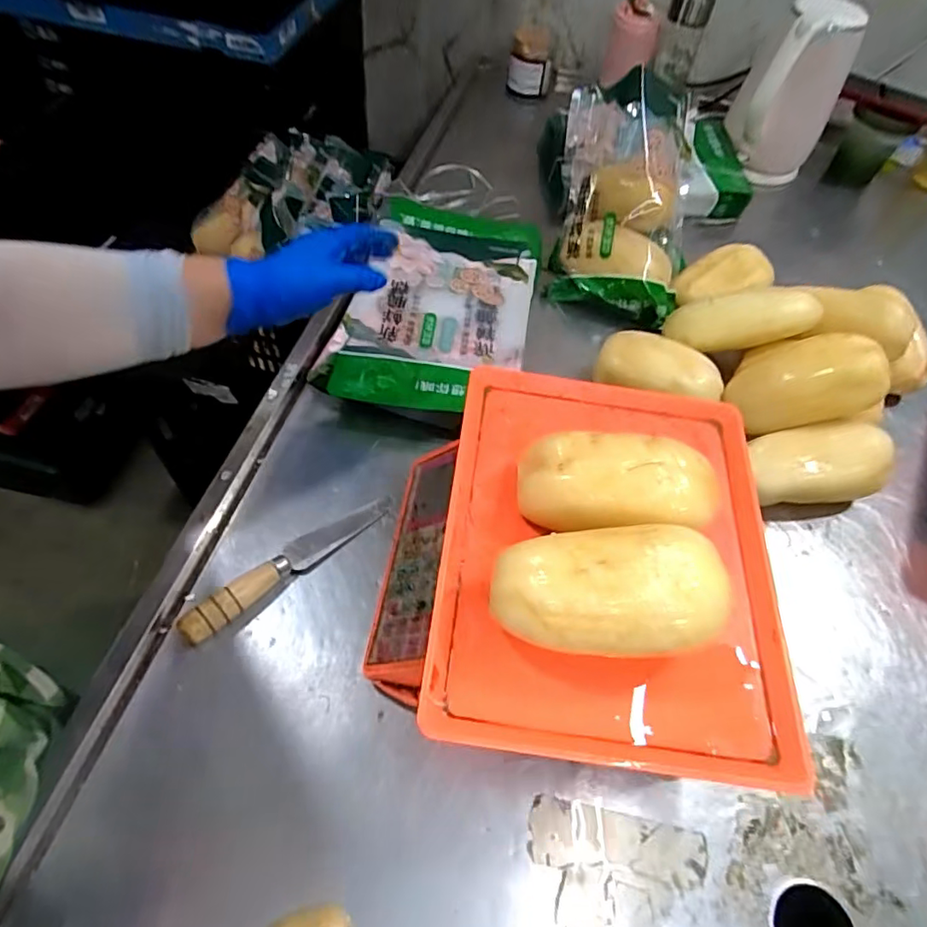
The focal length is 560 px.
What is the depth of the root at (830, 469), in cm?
58.0
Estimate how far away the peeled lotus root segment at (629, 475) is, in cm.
40.6
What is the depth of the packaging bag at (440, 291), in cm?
67.6
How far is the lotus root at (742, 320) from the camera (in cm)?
64.0
